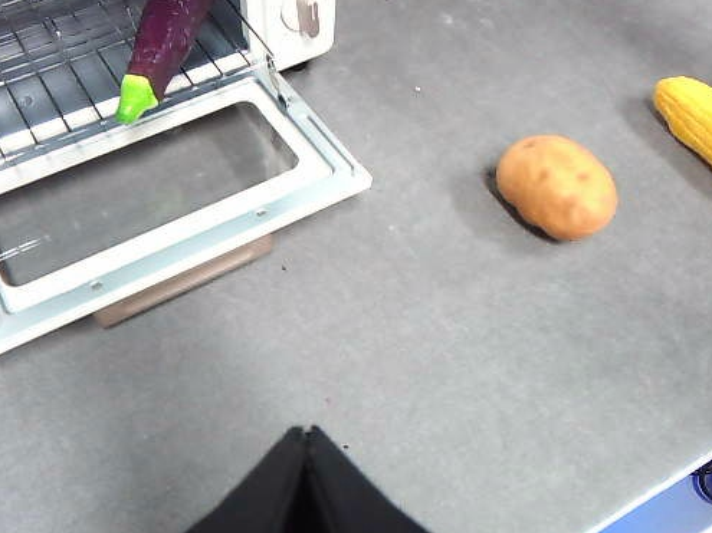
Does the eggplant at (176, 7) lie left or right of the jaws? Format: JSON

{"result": "left"}

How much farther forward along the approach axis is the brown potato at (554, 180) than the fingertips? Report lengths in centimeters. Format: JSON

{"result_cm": 36.1}

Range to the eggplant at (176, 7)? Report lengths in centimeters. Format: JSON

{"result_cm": 46.3}

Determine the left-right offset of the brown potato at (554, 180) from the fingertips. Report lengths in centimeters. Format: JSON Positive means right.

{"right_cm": 17.5}

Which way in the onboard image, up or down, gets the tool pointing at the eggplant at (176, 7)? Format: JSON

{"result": "up"}

